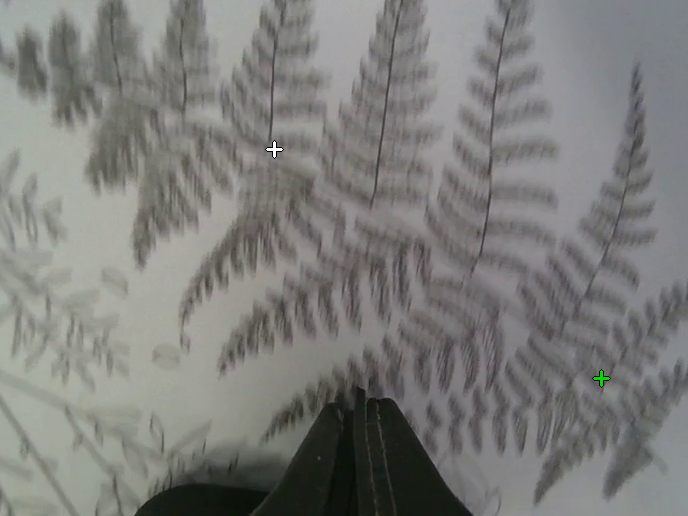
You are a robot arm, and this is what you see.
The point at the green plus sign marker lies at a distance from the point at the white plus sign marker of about 8.7 cm.
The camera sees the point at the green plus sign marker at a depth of 10.2 cm.
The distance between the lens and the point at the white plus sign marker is 8.1 cm.
